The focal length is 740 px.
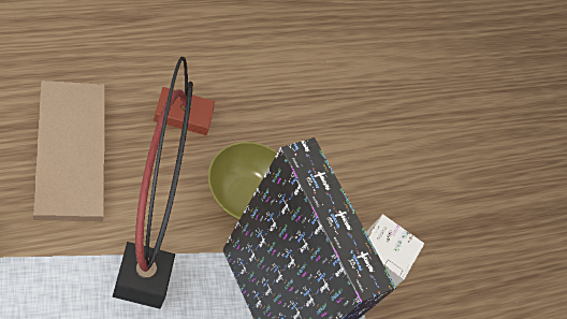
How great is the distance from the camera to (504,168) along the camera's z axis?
1.43 m

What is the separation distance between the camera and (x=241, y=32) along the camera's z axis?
4.624 feet

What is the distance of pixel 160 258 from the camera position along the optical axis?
108.0 centimetres

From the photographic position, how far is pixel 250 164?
1256mm

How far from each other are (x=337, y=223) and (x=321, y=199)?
0.04 metres

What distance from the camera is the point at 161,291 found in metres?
1.06

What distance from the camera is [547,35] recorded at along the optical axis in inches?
64.87

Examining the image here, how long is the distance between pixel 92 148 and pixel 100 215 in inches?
4.67

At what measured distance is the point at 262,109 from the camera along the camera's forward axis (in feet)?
4.38

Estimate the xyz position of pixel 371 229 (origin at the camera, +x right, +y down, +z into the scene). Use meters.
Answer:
(0.124, 0.100, 1.073)

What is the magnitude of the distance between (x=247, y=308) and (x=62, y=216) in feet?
1.04

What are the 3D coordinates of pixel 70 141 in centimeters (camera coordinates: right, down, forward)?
(-34.4, -2.9, 117.0)

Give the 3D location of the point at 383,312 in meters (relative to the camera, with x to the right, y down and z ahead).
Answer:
(0.160, 0.244, 1.209)

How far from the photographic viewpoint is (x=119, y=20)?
134.1 centimetres

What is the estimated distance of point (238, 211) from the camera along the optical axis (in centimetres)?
121.5
